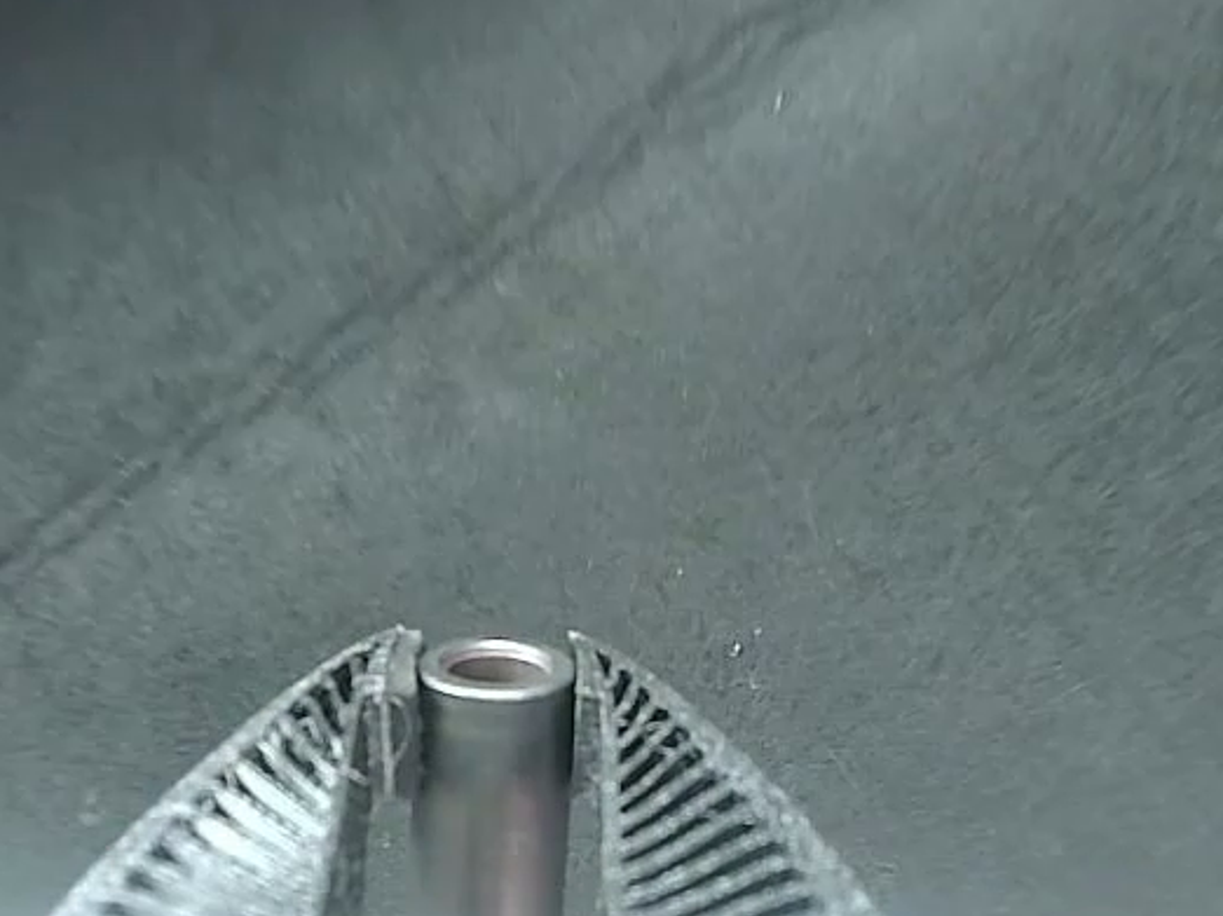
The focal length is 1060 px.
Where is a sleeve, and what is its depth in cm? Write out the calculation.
Location: (493, 856)
Edges: (414, 808), (569, 814)
Size in the image = sqrt((569 - 414)^2 + (814 - 808)^2) = 155 px
Real size: about 1.8 cm
Depth = focal length * real size / size in the image = 1060 * 1.8 / 155 = 12.3 cm
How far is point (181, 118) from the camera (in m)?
0.273
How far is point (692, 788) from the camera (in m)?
0.103
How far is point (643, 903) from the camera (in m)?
0.089
